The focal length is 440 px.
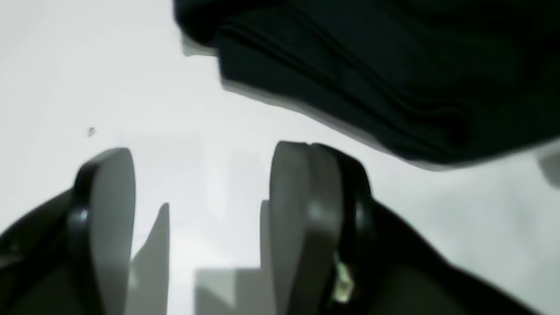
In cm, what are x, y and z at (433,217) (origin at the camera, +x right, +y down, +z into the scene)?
(6.0, 2.4, 18.2)

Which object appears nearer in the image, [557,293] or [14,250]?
[14,250]

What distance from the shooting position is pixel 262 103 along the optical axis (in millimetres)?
187

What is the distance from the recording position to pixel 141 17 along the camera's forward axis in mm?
191

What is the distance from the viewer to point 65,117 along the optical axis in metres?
0.179

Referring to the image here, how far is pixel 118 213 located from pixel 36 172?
0.336 ft

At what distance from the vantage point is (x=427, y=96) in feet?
0.622

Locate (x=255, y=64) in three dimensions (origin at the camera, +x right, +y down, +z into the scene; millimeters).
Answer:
(-11, -38, 185)

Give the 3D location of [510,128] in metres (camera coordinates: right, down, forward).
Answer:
(0.090, -0.011, 0.191)

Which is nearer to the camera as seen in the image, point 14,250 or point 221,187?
point 14,250

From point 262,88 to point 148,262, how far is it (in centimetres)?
8.5

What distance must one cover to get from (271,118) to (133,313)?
3.84 inches

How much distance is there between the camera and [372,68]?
189mm

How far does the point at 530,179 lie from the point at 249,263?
0.382ft

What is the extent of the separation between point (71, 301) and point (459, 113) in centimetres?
16.3

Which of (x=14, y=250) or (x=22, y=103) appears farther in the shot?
(x=22, y=103)

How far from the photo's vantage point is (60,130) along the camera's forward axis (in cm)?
17.7

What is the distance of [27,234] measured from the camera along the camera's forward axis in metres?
0.074

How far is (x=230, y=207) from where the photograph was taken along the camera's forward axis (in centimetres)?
17.6

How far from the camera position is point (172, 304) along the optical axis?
0.545 feet

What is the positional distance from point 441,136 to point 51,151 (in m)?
0.161
